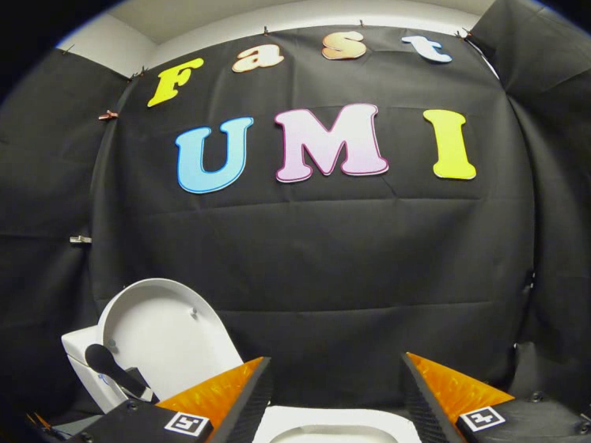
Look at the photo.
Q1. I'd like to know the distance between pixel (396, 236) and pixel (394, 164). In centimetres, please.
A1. 27.2 cm.

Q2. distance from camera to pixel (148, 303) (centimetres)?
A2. 41.5 cm.

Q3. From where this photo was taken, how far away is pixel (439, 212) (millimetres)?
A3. 718 mm.

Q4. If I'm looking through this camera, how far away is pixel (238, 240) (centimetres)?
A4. 83.2 cm.

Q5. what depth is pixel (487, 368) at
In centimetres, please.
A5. 60.5 cm.

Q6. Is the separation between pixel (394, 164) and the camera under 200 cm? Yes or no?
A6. Yes.

